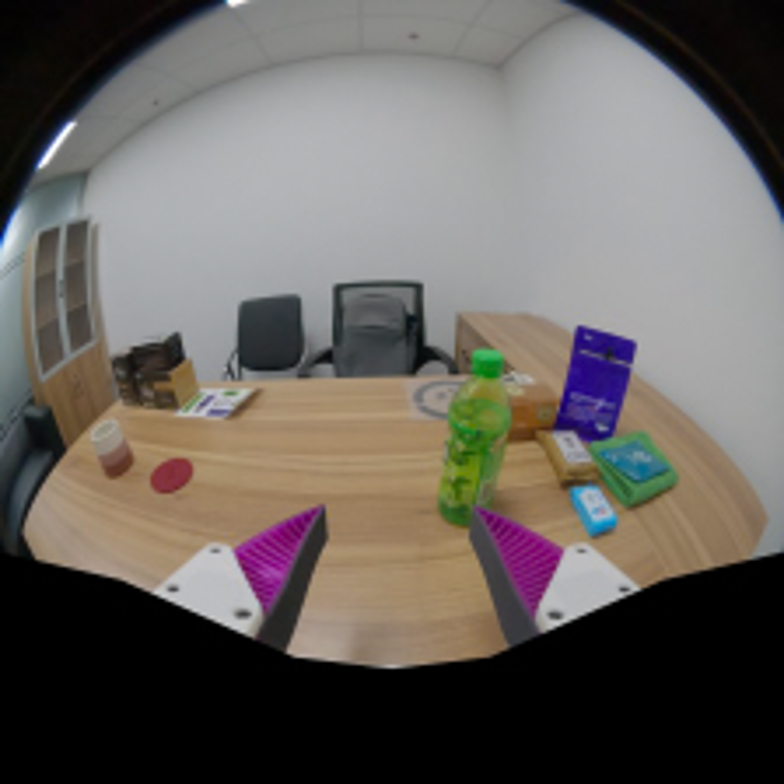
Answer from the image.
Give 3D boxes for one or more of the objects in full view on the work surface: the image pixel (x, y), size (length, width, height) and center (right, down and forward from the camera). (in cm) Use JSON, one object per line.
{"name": "blue small packet", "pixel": [593, 509], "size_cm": [7.4, 4.4, 2.4], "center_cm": [25.5, 15.3, 30.5]}

